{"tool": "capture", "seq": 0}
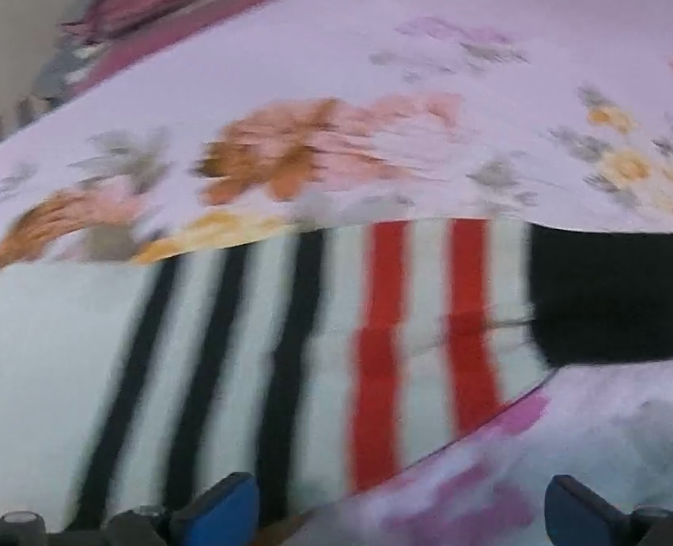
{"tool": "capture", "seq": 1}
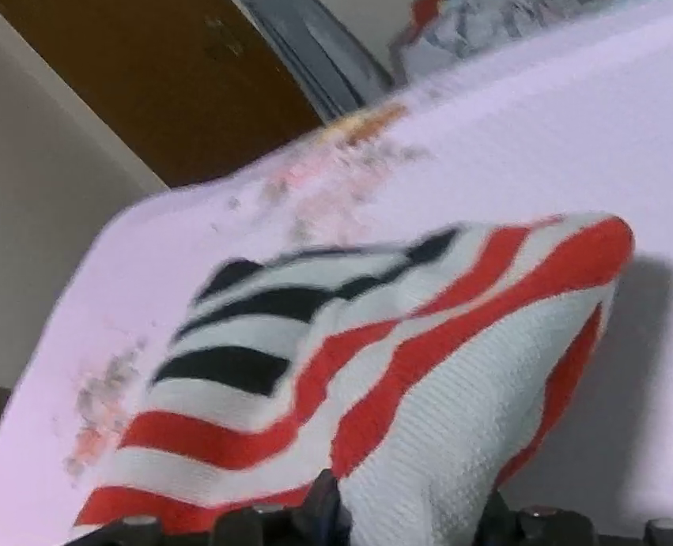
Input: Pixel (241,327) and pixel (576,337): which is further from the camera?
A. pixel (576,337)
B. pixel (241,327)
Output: B. pixel (241,327)
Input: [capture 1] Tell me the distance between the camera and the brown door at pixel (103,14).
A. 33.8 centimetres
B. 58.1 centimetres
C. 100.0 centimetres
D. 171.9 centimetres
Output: D. 171.9 centimetres
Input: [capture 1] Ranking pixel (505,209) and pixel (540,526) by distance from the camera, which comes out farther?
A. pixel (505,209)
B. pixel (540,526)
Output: A. pixel (505,209)
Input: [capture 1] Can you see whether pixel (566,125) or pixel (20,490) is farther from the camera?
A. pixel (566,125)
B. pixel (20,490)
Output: B. pixel (20,490)
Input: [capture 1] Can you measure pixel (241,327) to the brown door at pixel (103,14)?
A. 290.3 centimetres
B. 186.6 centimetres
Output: B. 186.6 centimetres
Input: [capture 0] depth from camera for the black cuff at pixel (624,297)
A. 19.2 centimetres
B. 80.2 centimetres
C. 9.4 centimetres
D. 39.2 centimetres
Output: A. 19.2 centimetres
